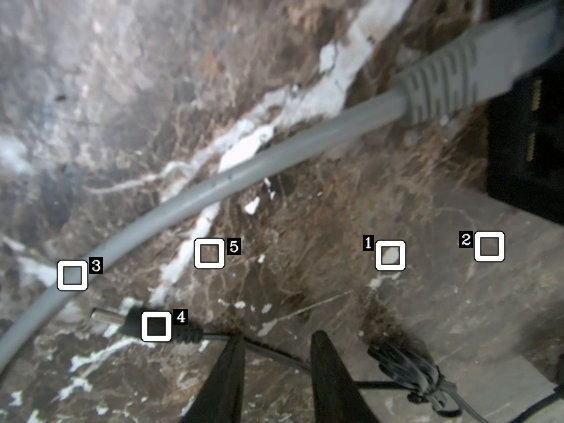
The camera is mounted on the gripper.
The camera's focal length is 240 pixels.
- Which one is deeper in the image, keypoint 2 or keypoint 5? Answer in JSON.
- {"answer": "keypoint 2"}
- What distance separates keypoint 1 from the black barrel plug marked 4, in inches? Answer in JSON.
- {"answer_in": 3.5}
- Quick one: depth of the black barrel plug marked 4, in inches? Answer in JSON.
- {"answer_in": 3.2}
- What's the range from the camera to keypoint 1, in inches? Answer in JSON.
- {"answer_in": 3.6}
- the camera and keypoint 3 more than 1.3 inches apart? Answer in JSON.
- {"answer": true}
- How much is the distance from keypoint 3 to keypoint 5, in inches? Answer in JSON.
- {"answer_in": 1.5}
